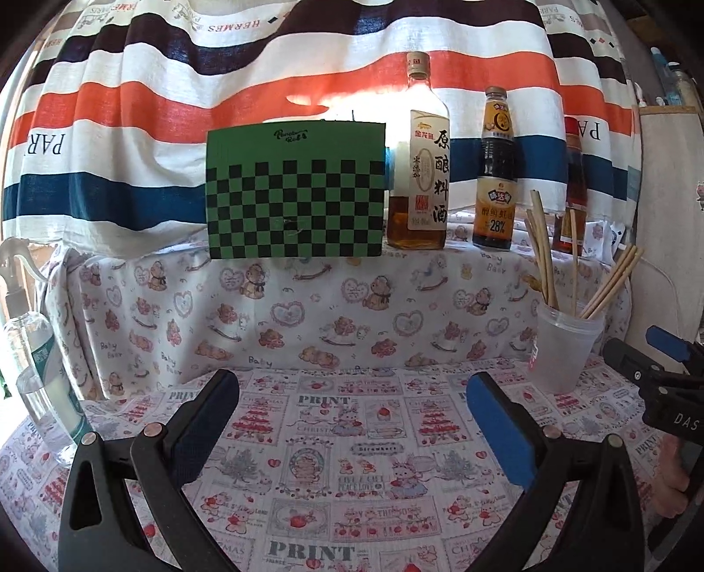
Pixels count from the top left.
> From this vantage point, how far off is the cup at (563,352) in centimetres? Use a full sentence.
In this image, the depth of the cup at (563,352) is roughly 22.8 centimetres.
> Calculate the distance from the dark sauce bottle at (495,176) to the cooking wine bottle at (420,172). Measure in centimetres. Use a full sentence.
A straight line from the dark sauce bottle at (495,176) to the cooking wine bottle at (420,172) would be 12.2 centimetres long.
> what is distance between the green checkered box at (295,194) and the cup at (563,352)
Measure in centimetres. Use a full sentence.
A string stretched from the green checkered box at (295,194) to the cup at (563,352) would measure 32.8 centimetres.
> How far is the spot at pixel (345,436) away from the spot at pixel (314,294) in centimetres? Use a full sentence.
distance from the spot at pixel (345,436) to the spot at pixel (314,294) is roughly 14.4 centimetres
